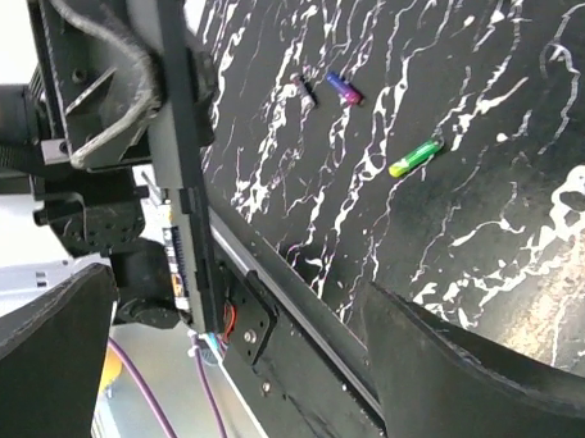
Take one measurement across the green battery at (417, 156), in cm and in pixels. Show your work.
Physical size ≈ 4.6 cm
Opposite edges: (391, 175), (441, 140)
Size in the image = √((441 - 391)² + (175 - 140)²) = 61 px
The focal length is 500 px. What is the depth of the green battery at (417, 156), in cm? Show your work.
Distance = focal length × physical size / size in the image = 500 × 4.6 / 61 = 37.7 cm
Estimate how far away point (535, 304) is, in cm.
30.8
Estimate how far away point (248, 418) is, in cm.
55.2
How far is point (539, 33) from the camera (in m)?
0.312
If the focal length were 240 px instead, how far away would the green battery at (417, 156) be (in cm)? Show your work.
Distance = focal length × physical size / size in the image = 240 × 4.6 / 61 = 18.1 cm
